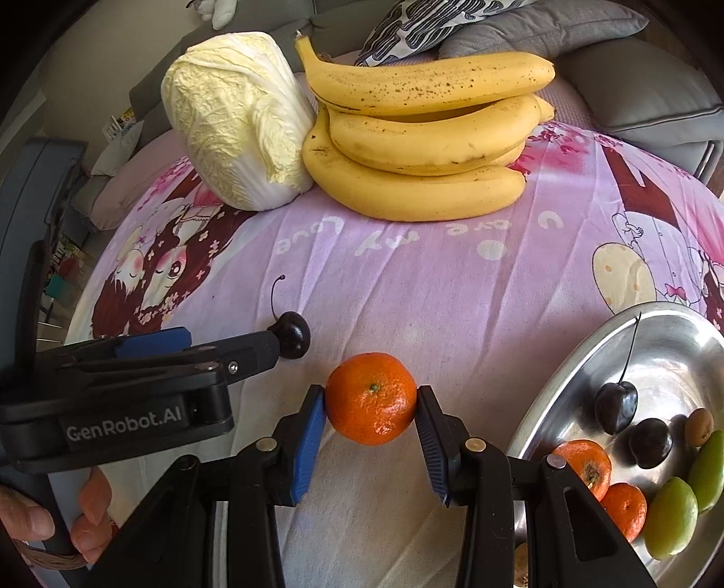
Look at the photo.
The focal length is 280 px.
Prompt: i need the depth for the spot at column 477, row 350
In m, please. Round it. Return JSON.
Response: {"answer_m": 0.14}

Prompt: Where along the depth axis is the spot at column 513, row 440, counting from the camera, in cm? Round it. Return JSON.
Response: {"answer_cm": 9}

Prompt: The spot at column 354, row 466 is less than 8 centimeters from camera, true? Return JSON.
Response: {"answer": false}

